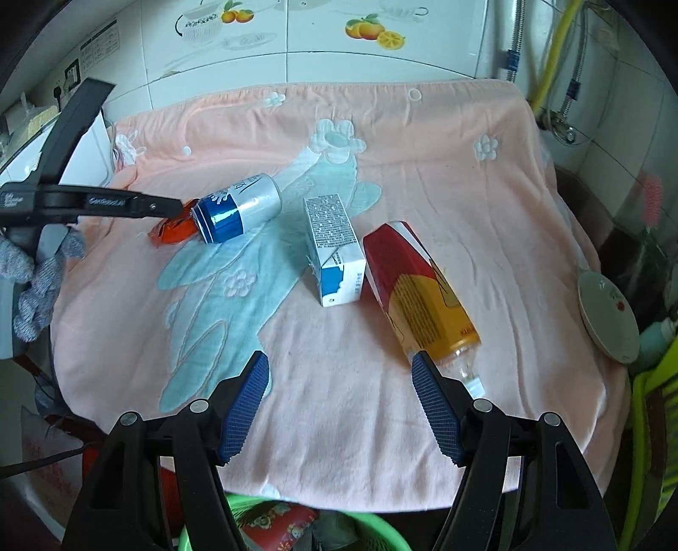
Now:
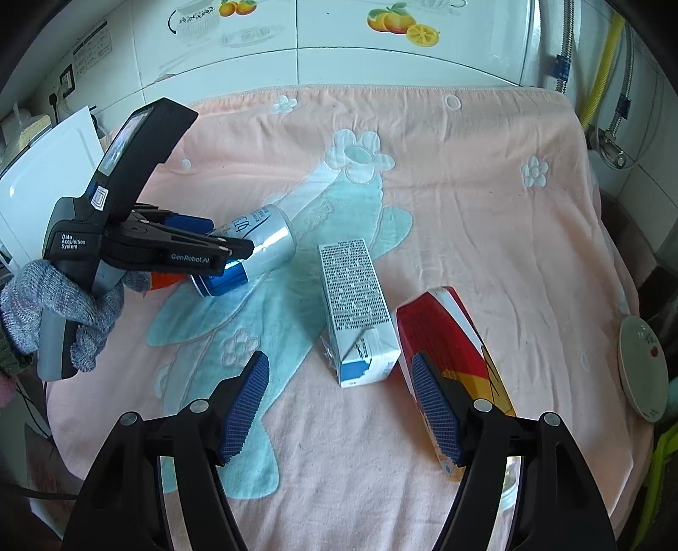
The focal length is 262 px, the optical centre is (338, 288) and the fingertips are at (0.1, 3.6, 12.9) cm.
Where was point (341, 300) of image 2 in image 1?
[321, 230]
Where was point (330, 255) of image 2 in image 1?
[312, 204]
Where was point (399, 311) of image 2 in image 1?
[365, 239]
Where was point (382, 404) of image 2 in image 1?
[357, 318]
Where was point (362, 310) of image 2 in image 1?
[337, 236]
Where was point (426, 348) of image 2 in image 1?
[385, 260]
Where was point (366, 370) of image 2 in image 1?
[341, 281]
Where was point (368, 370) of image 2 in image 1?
[342, 282]
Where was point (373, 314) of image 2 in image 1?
[345, 238]
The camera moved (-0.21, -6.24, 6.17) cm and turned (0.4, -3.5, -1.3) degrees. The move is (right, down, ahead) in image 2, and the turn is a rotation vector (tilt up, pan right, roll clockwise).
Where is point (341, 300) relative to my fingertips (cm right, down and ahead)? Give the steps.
Same point in image 1: (321, 230)
Lens distortion: small
Corrected for the turn = (321, 230) rotated by (-0.4, 3.5, 1.3) degrees = (338, 232)
Disparity in y = 232 - 300 = -68 px
Pixels from centre = 232 - 288 = -56 px
Depth = (focal length * move down - pixels from centre * move ahead) / disparity = (262 * (-6.24) - (-56) * 6.17) / (-68) = (-1634.88 - (-345.52)) / (-68) = -1289.36 / (-68) = 19.0 cm
Right of the camera = (x - centre x) * depth / focal length = (341 - 338) * 19.0 / 262 = 0.2 cm
Down from the camera = (y - centre y) * depth / focal length = (300 - 288) * 19.0 / 262 = 0.9 cm
Offset = (right, down, depth) - fingertips = (0.2, 0.9, 19.0) - (0.1, 3.6, 12.9) = (0.1, -2.7, 6.1) cm
Would closing now pinch that exact spot? no
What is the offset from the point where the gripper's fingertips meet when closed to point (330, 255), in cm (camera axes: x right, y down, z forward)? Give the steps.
Same point in image 1: (312, 204)
Lens distortion: too large to triangulate
Depth by eye ≈ 21.2 cm
Right of the camera = (x - centre x) * depth / focal length = (330 - 338) * 21.2 / 262 = -0.6 cm
Down from the camera = (y - centre y) * depth / focal length = (255 - 288) * 21.2 / 262 = -2.7 cm
Offset = (right, down, depth) - fingertips = (-0.6, -2.7, 21.2) - (0.1, 3.6, 12.9) = (-0.7, -6.3, 8.3) cm
Would closing now pinch that exact spot? no
